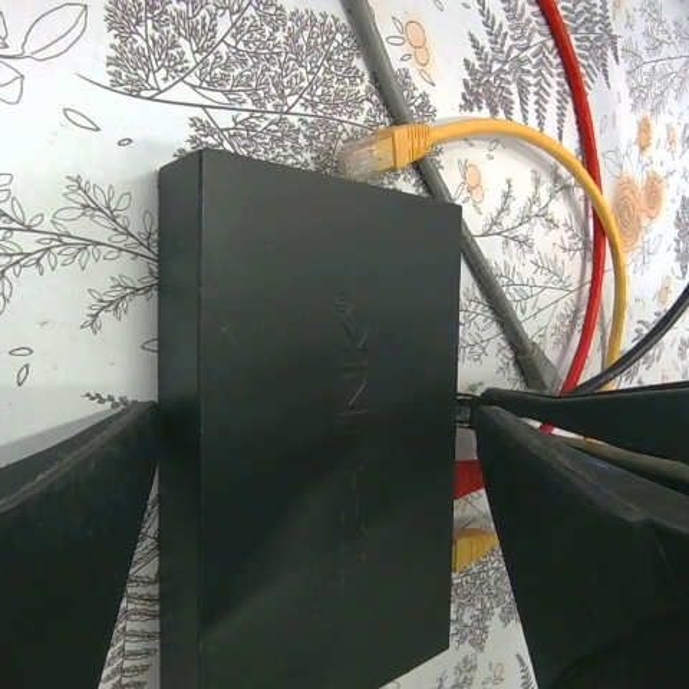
(1) narrower than 30 millimetres, the yellow plug near 395,147? (Y/N)
Solution: Y
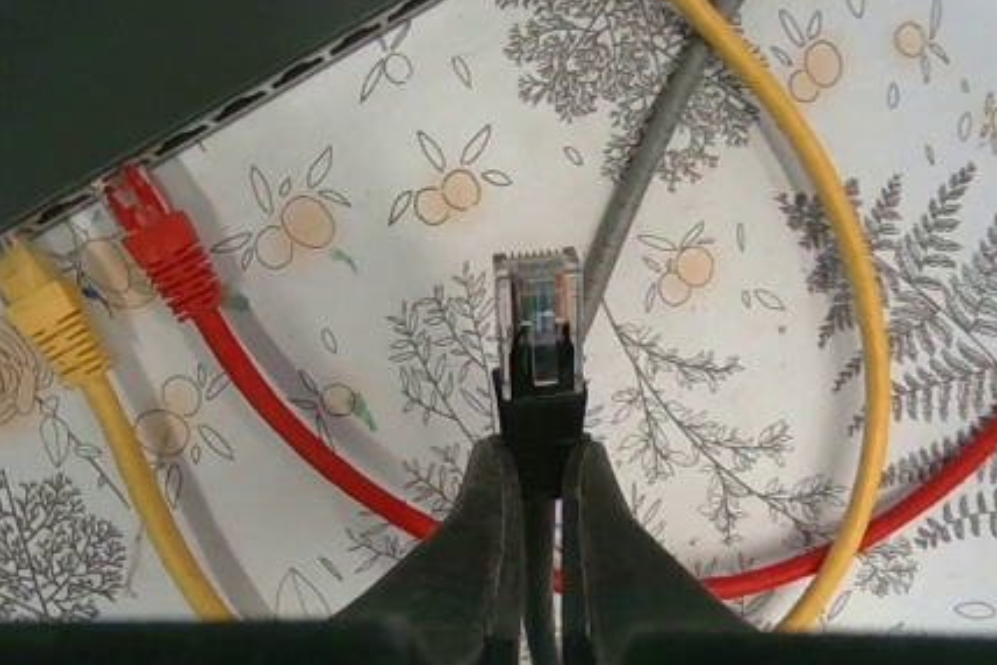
(2) narrower than 32 millimetres, the red plug near 161,236? (Y/N)
Solution: Y
